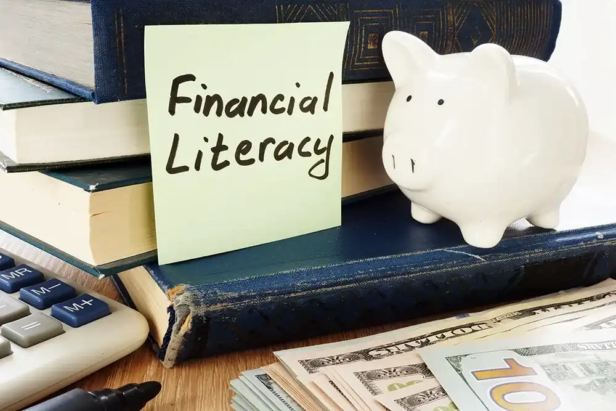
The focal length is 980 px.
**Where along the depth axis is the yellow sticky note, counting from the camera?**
313 mm

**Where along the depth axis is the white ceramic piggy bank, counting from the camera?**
307 mm

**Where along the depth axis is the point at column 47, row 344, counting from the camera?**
283 mm

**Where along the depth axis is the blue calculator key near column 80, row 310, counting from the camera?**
296 mm

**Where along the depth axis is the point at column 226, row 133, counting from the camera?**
309 mm

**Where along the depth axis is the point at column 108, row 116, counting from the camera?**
297 mm

